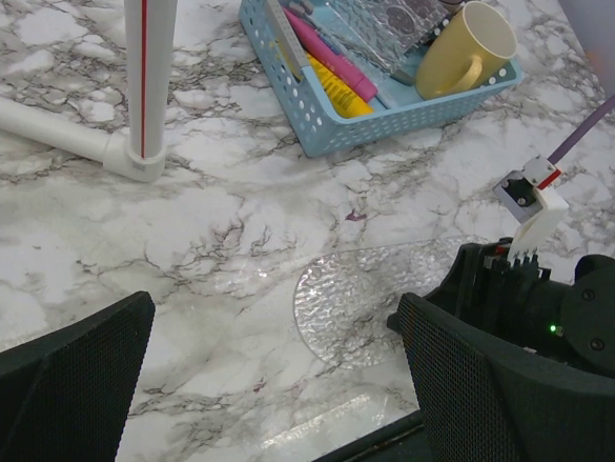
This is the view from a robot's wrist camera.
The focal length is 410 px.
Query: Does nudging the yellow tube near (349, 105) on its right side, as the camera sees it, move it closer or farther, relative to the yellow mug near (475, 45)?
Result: farther
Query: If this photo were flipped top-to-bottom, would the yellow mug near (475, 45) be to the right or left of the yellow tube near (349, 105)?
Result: right
